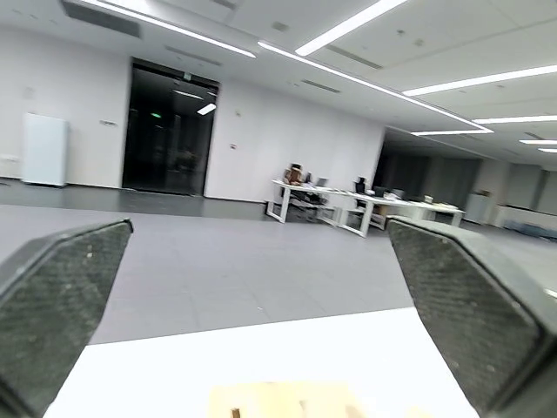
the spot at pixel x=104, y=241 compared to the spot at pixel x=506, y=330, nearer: the spot at pixel x=506, y=330
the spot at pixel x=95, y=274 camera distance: 8.7 centimeters
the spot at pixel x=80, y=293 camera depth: 8.1 centimeters
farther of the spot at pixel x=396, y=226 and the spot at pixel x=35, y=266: the spot at pixel x=396, y=226
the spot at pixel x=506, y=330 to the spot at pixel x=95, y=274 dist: 11.9 centimeters
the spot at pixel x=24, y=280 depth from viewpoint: 6.5 centimeters
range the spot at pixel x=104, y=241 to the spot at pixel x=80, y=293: 1.8 centimeters
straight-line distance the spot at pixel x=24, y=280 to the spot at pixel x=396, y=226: 11.5 centimeters
